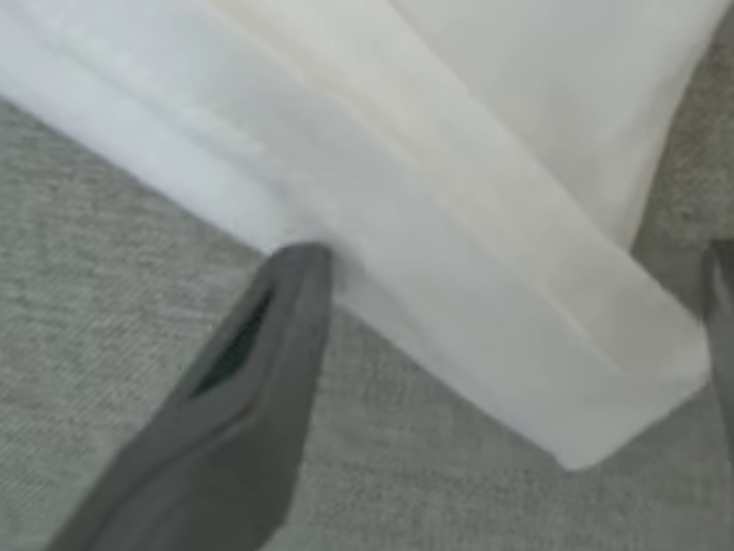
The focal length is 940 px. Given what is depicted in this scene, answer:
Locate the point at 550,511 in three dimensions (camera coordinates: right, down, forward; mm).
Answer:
(22, 28, 113)

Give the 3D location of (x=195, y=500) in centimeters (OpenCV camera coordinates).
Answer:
(-1.3, 1.7, 7.9)

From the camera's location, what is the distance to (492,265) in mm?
96

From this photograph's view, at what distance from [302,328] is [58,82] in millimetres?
38

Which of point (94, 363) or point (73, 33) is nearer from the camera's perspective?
point (73, 33)

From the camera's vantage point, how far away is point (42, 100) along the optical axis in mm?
106

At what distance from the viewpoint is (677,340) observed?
3.87 inches

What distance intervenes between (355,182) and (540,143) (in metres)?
0.019

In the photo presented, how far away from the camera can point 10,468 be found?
0.457 feet

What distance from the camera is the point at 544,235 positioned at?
9.5cm

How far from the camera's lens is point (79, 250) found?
122 mm

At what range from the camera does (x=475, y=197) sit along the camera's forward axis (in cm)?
9.4

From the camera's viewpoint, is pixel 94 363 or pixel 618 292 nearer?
pixel 618 292

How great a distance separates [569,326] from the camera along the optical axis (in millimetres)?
97

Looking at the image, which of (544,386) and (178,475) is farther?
(544,386)

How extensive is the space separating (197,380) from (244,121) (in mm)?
27

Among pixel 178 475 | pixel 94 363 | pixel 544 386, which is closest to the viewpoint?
pixel 178 475

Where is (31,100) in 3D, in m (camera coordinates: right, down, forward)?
(-0.036, -0.019, 0.106)

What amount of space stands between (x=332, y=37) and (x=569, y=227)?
3.0 cm

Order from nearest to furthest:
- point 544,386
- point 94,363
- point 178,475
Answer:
point 178,475
point 544,386
point 94,363

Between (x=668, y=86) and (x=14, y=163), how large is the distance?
7.9 centimetres

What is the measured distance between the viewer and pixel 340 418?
0.392ft
